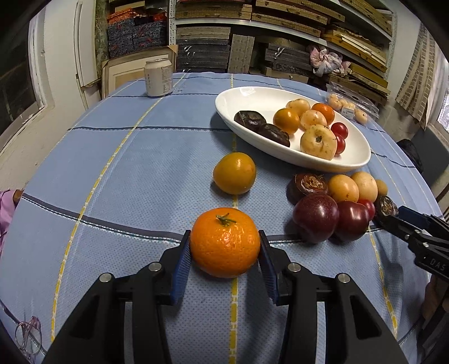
Give me the depth of the orange mandarin.
a) 91 millimeters b) 181 millimeters
Answer: a
Determine the physical width of the orange mandarin.
a) 82 millimeters b) 42 millimeters
Answer: b
distance the blue tablecloth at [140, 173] and the orange mandarin at [225, 242]
a) 133 millimeters b) 241 millimeters
Answer: a
i need the depth for the blue tablecloth
a) 317 millimeters b) 173 millimeters
Answer: b
